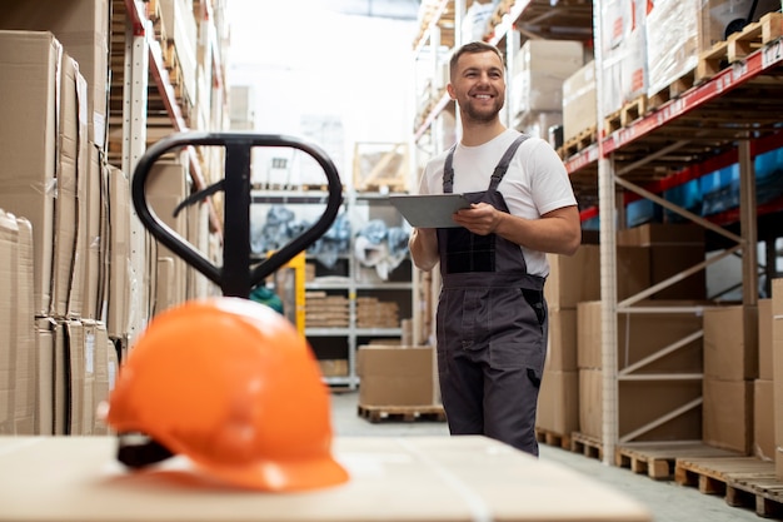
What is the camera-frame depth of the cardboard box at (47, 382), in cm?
298.0
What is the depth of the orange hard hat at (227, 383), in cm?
114.6
